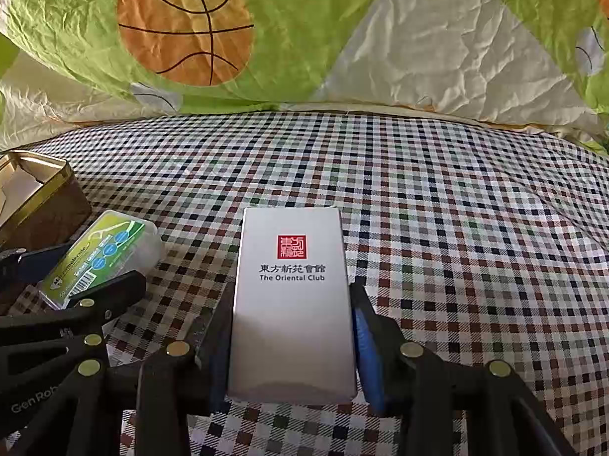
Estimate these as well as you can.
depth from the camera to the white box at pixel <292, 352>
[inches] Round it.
About 4 in from the camera.
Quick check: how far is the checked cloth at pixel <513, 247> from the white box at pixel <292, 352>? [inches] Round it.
That's roughly 7 in.
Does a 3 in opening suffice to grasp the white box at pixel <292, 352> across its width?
yep
